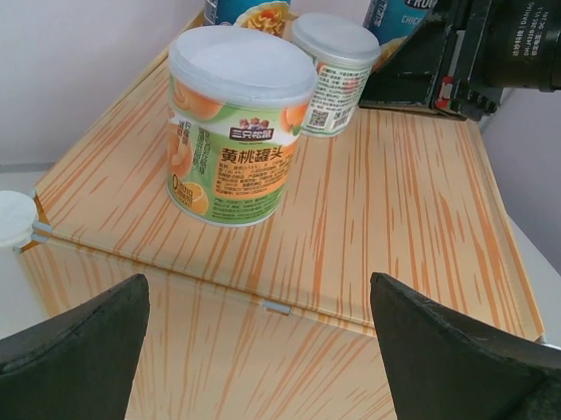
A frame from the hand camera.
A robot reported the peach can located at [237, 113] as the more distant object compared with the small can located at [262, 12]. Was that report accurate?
no
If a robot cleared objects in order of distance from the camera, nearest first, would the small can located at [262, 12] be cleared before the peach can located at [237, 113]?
no
